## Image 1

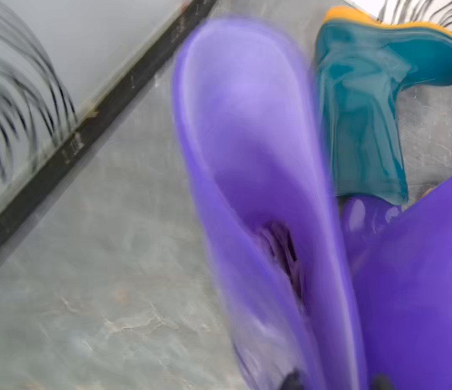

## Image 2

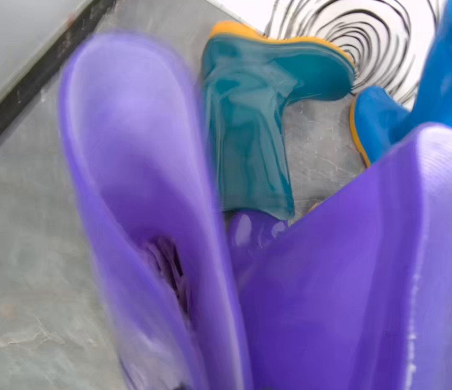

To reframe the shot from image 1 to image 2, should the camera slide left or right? Right
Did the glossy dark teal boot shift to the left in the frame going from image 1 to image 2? Yes
